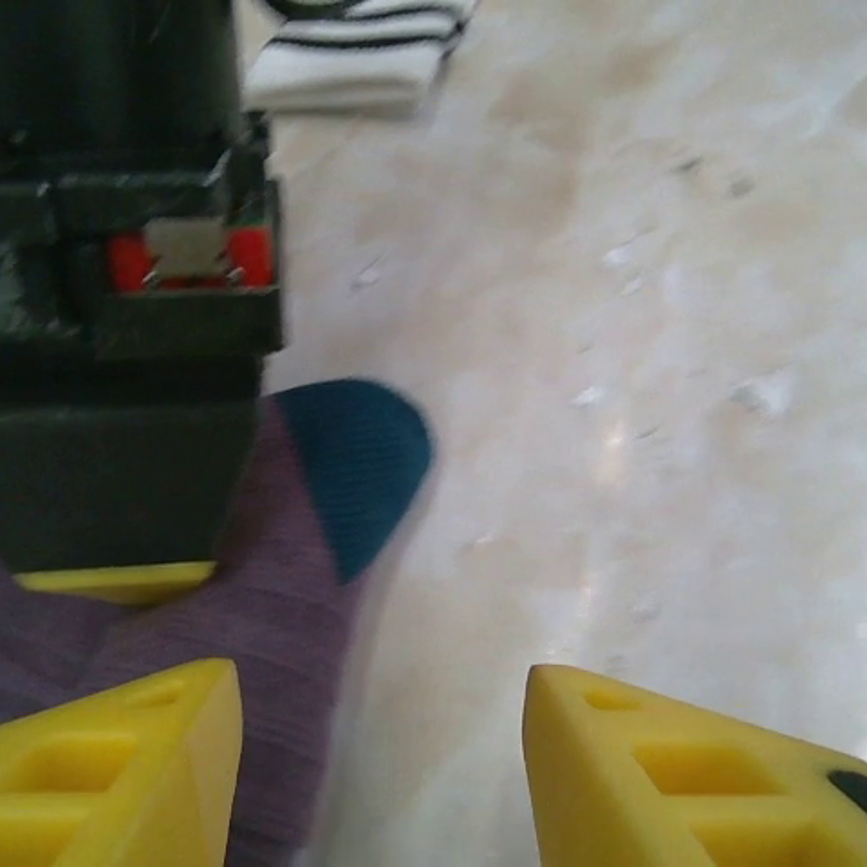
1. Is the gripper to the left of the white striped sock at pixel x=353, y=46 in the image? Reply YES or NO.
NO
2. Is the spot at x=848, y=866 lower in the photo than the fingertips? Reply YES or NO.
YES.
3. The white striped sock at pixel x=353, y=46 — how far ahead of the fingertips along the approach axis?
23.4 cm along the approach axis.
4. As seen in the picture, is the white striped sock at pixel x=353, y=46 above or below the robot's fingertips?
In the picture, the white striped sock at pixel x=353, y=46 is above the robot's fingertips.
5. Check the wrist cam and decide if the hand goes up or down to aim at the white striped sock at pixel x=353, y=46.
Up from the camera's view.
